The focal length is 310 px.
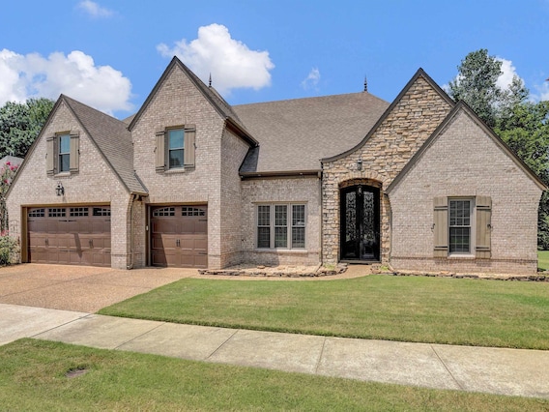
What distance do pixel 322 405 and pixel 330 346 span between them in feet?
5.63

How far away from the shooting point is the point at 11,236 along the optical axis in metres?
14.3

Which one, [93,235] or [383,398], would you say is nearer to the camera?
[383,398]

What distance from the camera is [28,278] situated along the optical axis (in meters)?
10.9

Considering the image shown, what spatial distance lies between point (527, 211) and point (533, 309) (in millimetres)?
5354

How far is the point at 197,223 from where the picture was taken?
12.7 meters

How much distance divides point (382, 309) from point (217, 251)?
6.91 meters

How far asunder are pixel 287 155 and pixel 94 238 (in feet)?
30.0

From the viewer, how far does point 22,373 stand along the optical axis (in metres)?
4.07

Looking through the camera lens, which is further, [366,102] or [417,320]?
[366,102]

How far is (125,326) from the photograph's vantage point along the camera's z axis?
234 inches

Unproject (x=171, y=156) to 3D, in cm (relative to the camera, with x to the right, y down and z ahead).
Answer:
(-429, -207, 1296)

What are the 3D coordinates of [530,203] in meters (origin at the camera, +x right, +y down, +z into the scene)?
(8.58, -0.08, 10.54)

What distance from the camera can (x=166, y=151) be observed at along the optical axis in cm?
1295

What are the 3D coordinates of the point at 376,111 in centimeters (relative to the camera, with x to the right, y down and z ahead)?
(508, -470, 1559)

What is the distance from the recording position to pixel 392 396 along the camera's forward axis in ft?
11.5

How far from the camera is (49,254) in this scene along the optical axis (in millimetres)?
14137

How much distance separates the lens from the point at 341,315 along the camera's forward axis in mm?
6357

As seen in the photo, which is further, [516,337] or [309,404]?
[516,337]

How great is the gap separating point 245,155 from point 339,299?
8895 millimetres

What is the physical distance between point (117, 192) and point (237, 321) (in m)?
9.10

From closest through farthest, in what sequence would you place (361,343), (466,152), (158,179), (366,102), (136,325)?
(361,343), (136,325), (466,152), (158,179), (366,102)

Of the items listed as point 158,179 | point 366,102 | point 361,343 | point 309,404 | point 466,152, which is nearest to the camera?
point 309,404
